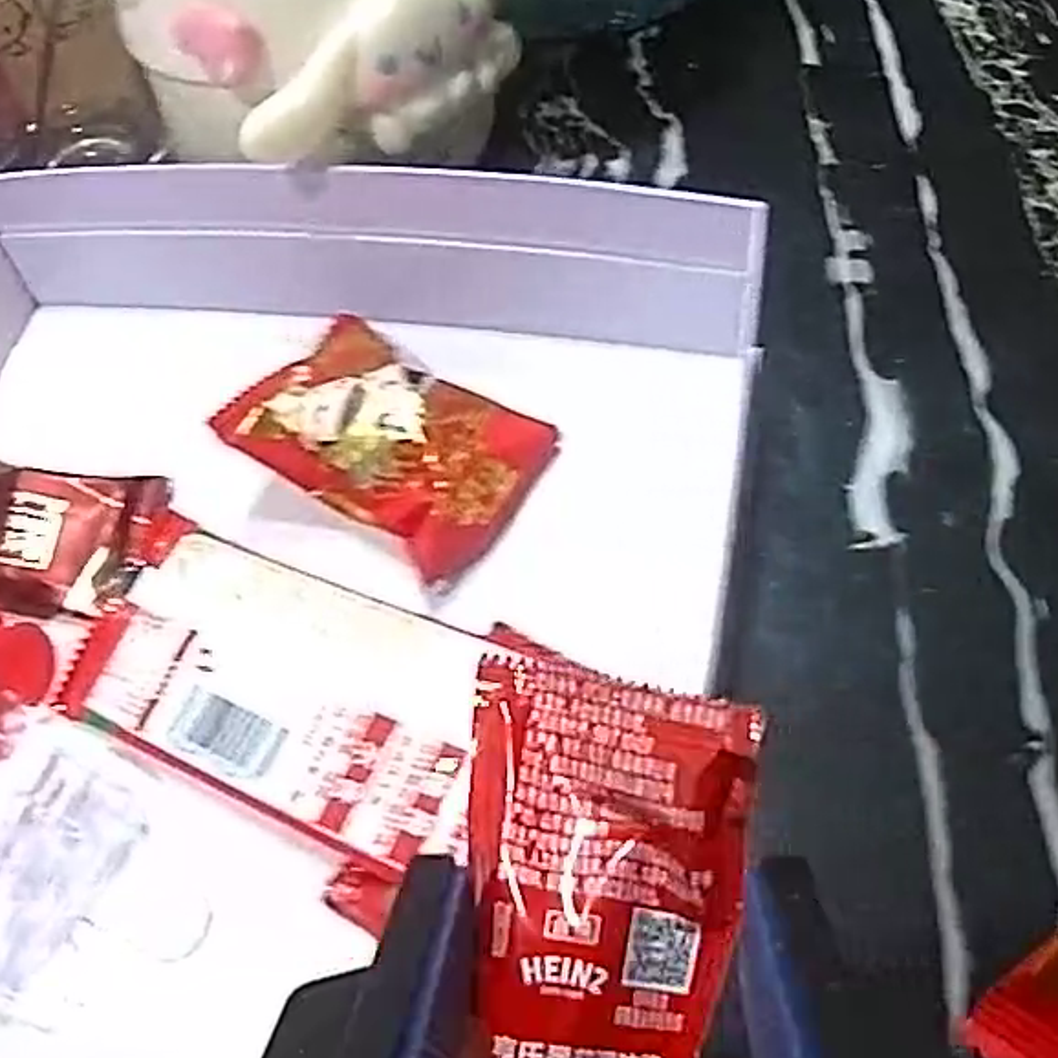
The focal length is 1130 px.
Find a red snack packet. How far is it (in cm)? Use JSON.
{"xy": [383, 443], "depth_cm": 25.2}
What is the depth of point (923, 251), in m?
0.32
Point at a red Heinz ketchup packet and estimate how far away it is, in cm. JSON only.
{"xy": [601, 963], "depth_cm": 11.9}
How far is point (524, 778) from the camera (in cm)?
12.5
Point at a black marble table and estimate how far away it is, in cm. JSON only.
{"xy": [1009, 434], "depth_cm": 28.5}
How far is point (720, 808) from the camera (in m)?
0.12
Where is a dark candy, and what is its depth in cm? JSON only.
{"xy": [35, 539], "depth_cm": 26.1}
